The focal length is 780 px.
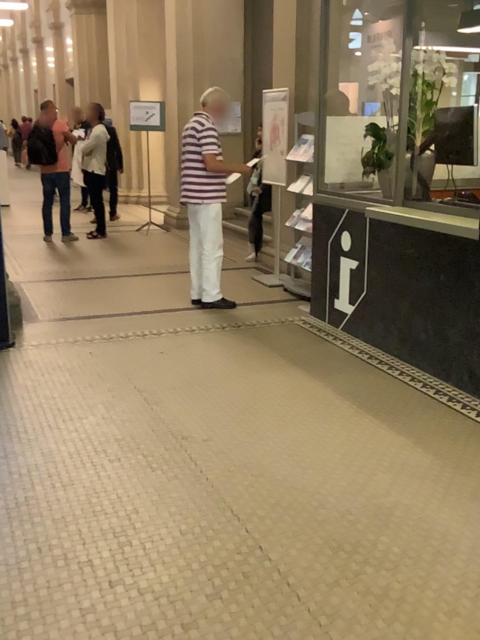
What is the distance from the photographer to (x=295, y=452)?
368cm

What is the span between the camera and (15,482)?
3.35m

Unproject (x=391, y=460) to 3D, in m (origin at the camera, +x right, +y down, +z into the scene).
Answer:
(0.70, 0.65, 3.59)

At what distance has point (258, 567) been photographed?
2.71m

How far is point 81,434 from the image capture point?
3882 millimetres

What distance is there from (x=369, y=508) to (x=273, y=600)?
0.75 meters

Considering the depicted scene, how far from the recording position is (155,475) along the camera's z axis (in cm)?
343

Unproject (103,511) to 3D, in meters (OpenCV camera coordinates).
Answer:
(-0.54, 0.76, 3.10)

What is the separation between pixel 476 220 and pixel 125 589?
2591mm

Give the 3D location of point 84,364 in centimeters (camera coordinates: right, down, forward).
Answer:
(-98, 28, 496)

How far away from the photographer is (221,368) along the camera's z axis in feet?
16.1

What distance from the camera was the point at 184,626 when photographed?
7.84 ft

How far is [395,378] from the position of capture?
4.75 m

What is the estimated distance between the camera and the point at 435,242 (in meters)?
4.65
